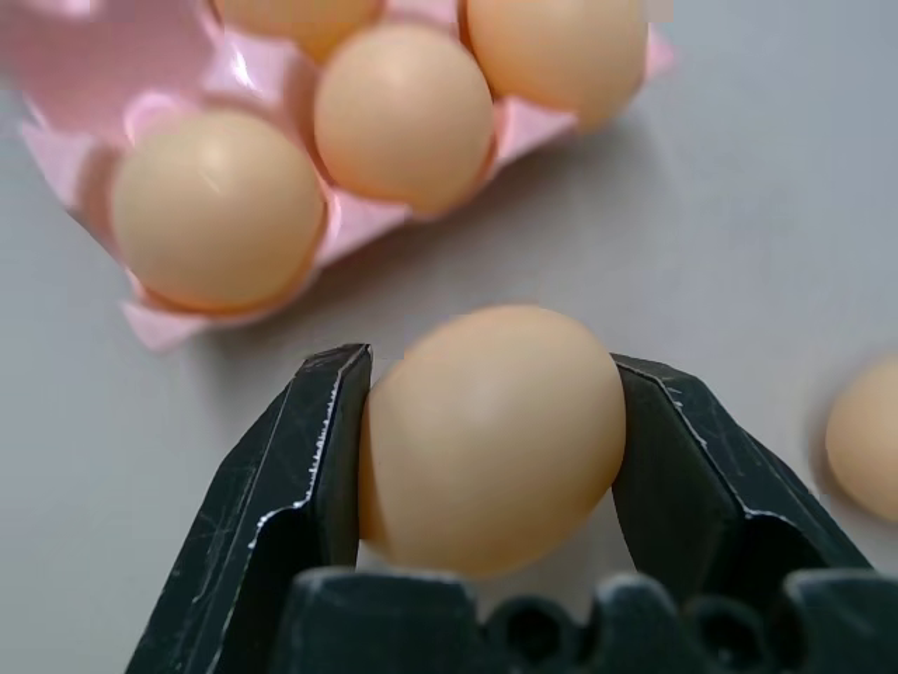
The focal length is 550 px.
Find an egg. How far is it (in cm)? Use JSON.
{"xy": [491, 452], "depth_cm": 7.5}
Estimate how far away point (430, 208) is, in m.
0.119
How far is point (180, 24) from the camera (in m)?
0.120
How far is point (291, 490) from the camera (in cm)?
6.1
